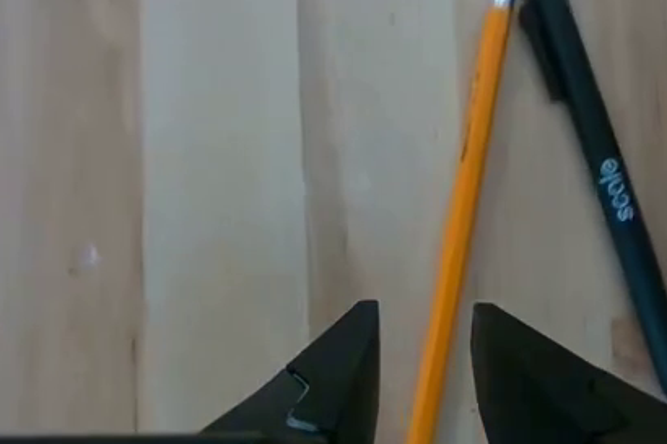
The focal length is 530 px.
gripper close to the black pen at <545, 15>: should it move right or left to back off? Left
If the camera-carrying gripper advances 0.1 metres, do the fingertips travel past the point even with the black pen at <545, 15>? Yes
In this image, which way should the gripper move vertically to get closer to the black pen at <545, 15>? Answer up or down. Up
